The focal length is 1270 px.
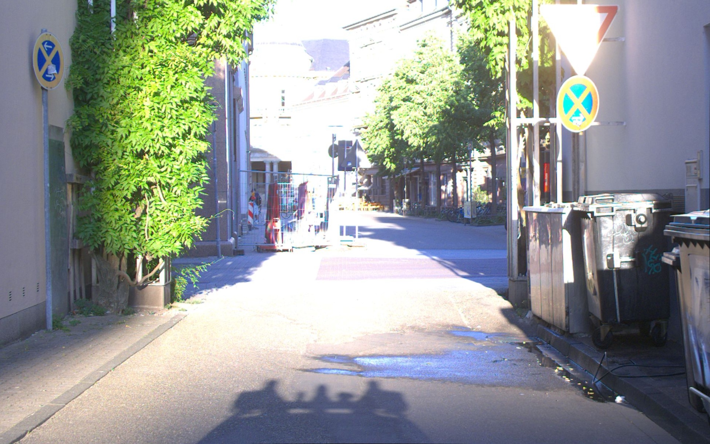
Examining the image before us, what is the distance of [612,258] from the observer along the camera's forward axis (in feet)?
36.5

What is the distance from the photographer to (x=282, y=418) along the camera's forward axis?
8.62 m

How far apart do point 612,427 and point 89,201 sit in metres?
8.64

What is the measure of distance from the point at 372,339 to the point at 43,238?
3.56 metres

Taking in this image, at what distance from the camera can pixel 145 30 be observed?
613 inches

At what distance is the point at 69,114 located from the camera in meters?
14.4

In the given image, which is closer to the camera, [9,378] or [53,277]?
[9,378]

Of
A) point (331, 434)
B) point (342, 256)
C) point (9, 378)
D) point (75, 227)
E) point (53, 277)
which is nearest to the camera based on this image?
point (331, 434)

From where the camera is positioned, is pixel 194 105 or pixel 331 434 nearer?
pixel 331 434

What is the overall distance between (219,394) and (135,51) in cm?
711

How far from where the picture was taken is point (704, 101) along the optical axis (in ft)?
35.1

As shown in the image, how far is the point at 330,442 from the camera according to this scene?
309 inches

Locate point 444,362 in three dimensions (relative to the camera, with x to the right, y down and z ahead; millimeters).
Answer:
(840, 1311, 11558)

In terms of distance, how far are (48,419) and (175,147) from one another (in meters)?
7.34

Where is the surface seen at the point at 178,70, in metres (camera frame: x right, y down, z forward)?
(-2.12, -1.77, 15.38)

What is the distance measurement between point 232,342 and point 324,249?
66.6ft

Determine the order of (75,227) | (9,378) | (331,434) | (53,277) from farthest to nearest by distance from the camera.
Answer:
(75,227), (53,277), (9,378), (331,434)

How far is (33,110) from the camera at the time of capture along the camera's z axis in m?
12.7

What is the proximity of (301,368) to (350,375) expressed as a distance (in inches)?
23.6

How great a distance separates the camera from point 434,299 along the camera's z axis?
16830 mm

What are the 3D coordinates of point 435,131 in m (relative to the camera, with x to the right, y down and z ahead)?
(5.04, -5.22, 77.46)

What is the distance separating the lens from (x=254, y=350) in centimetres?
1209

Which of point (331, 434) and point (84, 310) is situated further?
point (84, 310)
